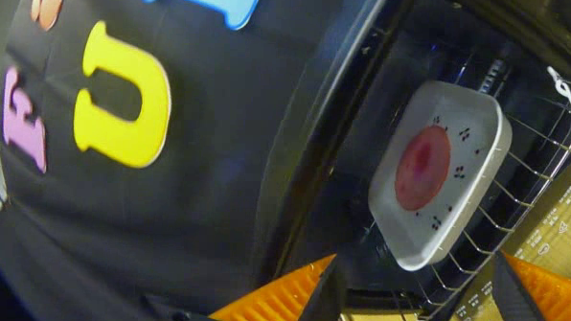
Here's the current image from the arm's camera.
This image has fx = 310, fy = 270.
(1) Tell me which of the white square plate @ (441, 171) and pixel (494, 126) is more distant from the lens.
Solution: The white square plate @ (441, 171)
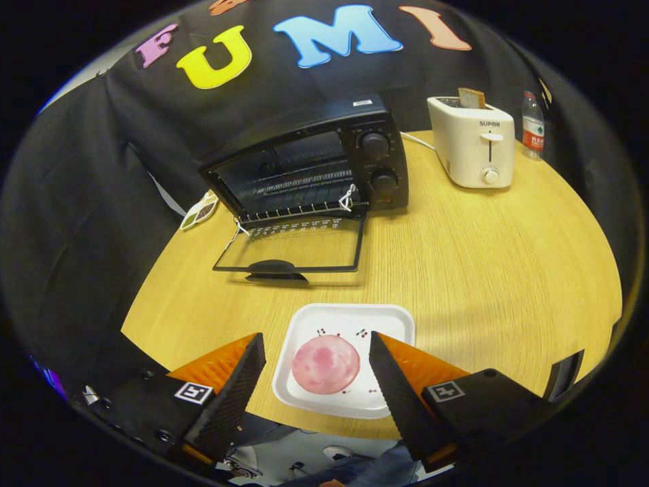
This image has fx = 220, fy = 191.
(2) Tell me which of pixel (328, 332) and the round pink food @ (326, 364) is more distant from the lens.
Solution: Pixel (328, 332)
